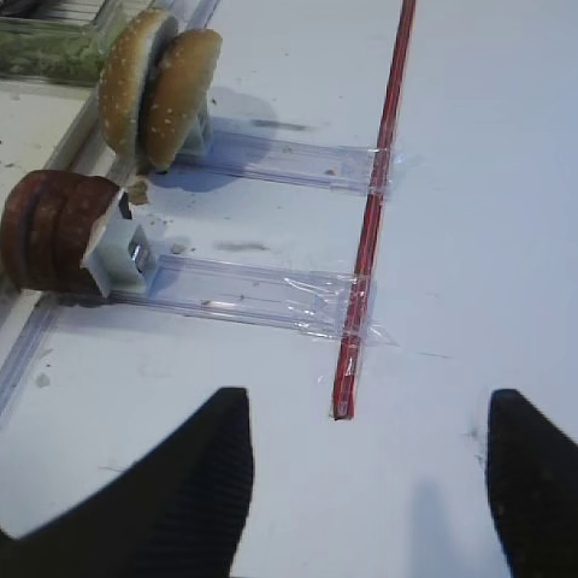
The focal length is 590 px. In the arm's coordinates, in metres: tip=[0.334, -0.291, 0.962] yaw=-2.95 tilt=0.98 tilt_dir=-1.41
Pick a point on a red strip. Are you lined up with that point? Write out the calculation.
Red strip: pixel (344, 388)
Going straight down, the gripper lands at: (351, 567)
Error right in the picture ≈ -0.005 m
Error up in the picture ≈ 0.084 m
Picture right, in the arm's axes = (cos(yaw), sin(yaw)) = (cos(-2.95), sin(-2.95)) = (-0.982, -0.190)
Picture up, in the arm's axes = (-sin(yaw), cos(yaw)) = (0.190, -0.982)
Move = error right * picture right + error up * picture up = -0.005 * (-0.982, -0.190) + 0.084 * (0.190, -0.982) = (0.021, -0.082) m
Target = tip + move = (0.334, -0.291) + (0.021, -0.082) = (0.355, -0.373) m
Distance to move = sqrt(0.021^2 + (-0.082)^2) = 0.085 m
Lined up (within 0.02 m)? 0.085 >= 0.02, so no
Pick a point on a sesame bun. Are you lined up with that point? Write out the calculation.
Sesame bun: pixel (176, 99)
Going straight down, the gripper lands at: (351, 567)
Error right in the picture ≈ -0.100 m
Error up in the picture ≈ 0.219 m
Picture right, in the arm's axes = (cos(yaw), sin(yaw)) = (cos(-2.95), sin(-2.95)) = (-0.982, -0.190)
Picture up, in the arm's axes = (-sin(yaw), cos(yaw)) = (0.190, -0.982)
Move = error right * picture right + error up * picture up = -0.100 * (-0.982, -0.190) + 0.219 * (0.190, -0.982) = (0.140, -0.196) m
Target = tip + move = (0.334, -0.291) + (0.140, -0.196) = (0.474, -0.487) m
Distance to move = sqrt(0.140^2 + (-0.196)^2) = 0.241 m
Lined up (within 0.02 m)? 0.241 >= 0.02, so no
